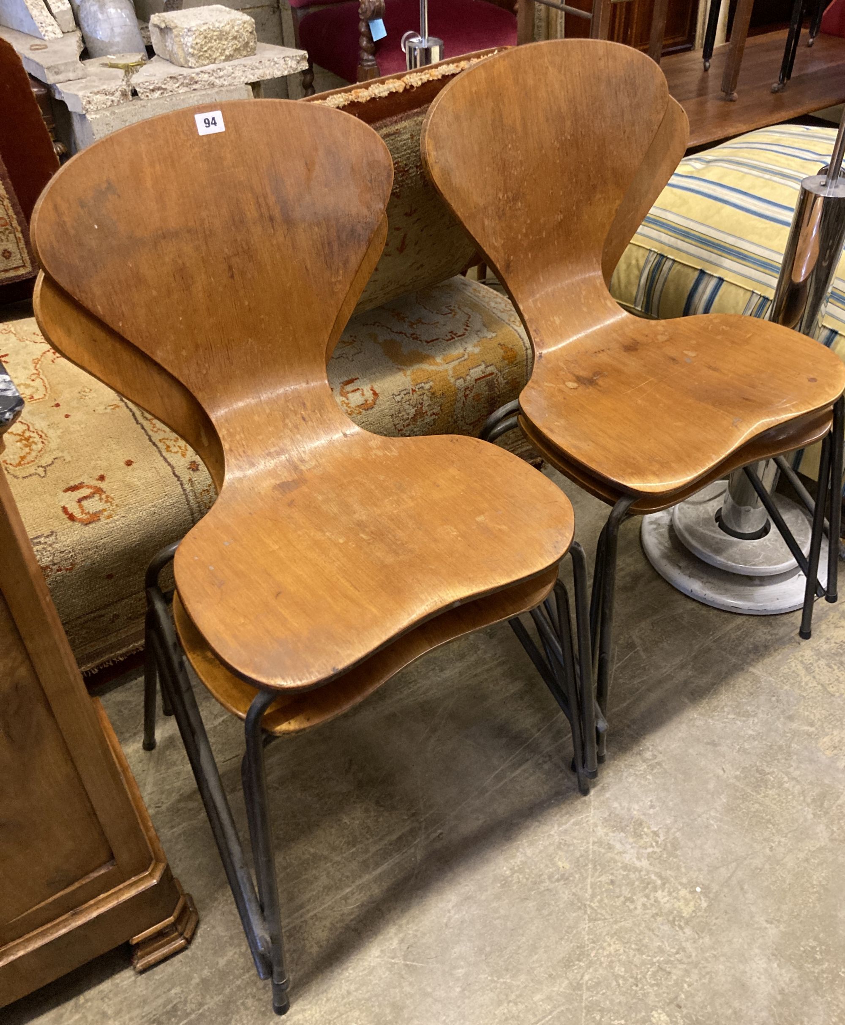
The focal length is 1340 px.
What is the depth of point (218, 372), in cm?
142.5
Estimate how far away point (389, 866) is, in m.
1.520
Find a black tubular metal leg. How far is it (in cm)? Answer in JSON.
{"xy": [208, 781], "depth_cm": 140.7}
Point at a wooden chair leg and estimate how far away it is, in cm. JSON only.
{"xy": [310, 64], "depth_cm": 319.7}
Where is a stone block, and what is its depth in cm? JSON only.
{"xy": [144, 112], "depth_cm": 270.6}
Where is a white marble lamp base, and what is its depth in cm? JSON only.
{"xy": [728, 557], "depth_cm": 184.1}
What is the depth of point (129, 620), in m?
1.626
